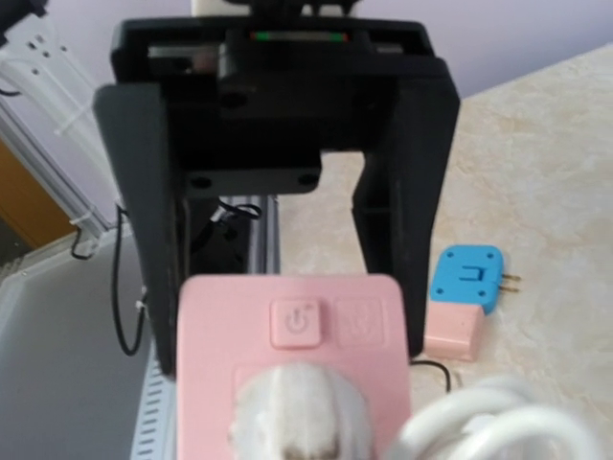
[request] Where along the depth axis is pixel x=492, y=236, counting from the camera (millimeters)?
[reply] approx. 439 mm
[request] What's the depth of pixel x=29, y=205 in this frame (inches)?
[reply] approx. 56.6 in
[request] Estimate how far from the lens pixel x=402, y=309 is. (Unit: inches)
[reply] approx. 5.0 in
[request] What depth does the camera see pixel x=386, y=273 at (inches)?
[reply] approx. 6.1 in
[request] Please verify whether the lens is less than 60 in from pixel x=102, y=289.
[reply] yes
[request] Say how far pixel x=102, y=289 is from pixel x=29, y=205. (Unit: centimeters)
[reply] approx. 99.0 cm
